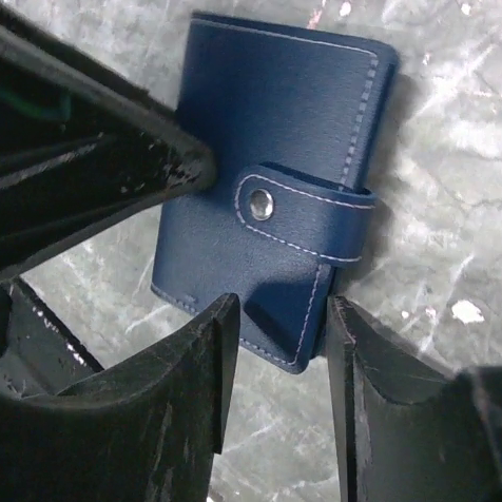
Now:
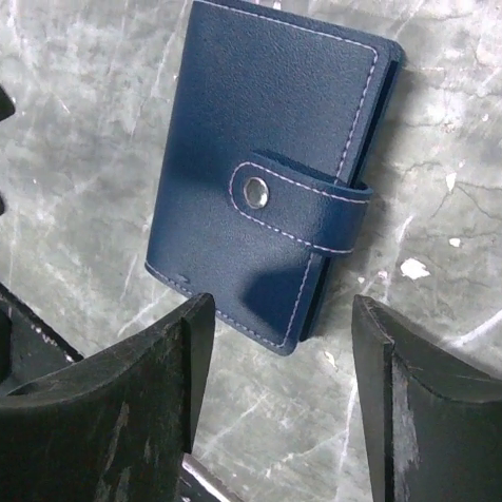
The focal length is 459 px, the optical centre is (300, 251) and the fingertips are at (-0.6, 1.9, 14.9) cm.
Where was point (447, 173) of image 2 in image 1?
out of view
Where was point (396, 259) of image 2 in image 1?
[447, 299]
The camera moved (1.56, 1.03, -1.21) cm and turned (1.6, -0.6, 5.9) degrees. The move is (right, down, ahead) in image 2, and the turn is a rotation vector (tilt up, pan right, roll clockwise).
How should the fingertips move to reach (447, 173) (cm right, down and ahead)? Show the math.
Match in image 1: out of view, so can't triangulate
Depth by eye ≈ 13.1 cm
Right of the camera = (x - centre x) · depth / focal length = (447 - 300) · 13.1 / 459 = 4.2 cm
Down from the camera = (y - centre y) · depth / focal length = (173 - 251) · 13.1 / 459 = -2.2 cm
Offset = (right, down, depth) - fingertips = (4.2, -2.2, 13.1) - (-0.6, 1.9, 14.9) = (4.8, -4.1, -1.8) cm
Is that point where the fingertips would close? no
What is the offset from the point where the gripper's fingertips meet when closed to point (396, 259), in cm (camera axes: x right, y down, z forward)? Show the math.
Match in image 1: (447, 299)
Lens distortion: small
With the camera's turn undone = (447, 299) rotated by (-1.6, 0.6, -5.9) degrees = (458, 296)
Parallax in x = 458 - 396 = 62 px
Pixels from centre = 458 - 300 = 158 px
Depth = (focal length · move right - pixels from centre · move ahead) / parallax = (459 · 1.56 - 158 · (-1.21)) / 62 = (716.04 - (-191.18)) / 62 = 907.22 / 62 = 14.6 cm
Right of the camera = (x - centre x) · depth / focal length = (396 - 300) · 14.6 / 459 = 3.1 cm
Down from the camera = (y - centre y) · depth / focal length = (259 - 251) · 14.6 / 459 = 0.3 cm
Offset = (right, down, depth) - fingertips = (3.1, 0.3, 14.6) - (-0.6, 1.9, 14.9) = (3.7, -1.6, -0.3) cm
Is that point where the fingertips would close? maybe
